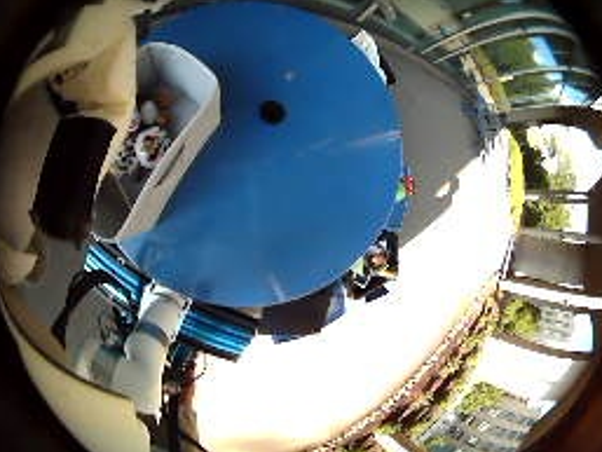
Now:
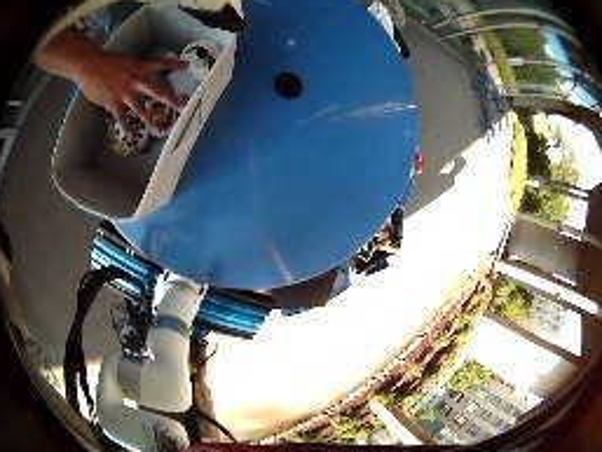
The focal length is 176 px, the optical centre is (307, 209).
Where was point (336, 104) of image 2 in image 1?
[317, 131]
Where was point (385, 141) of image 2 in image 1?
[368, 164]
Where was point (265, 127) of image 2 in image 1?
[251, 153]
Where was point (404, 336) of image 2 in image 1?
[409, 365]
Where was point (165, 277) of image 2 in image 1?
[151, 288]
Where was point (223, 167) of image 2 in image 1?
[212, 188]
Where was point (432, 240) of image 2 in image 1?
[432, 263]
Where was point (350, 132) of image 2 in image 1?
[332, 156]
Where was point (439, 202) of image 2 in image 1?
[436, 225]
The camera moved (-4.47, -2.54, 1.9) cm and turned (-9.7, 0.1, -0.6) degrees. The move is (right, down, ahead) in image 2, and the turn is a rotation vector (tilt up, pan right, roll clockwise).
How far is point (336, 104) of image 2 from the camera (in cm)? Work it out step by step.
In image 1: (317, 131)
Lens distortion: too large to triangulate
Estimated depth ≈ 43.1 cm
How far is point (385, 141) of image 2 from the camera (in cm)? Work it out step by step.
In image 1: (368, 164)
Lens distortion: too large to triangulate
Estimated depth ≈ 52.7 cm
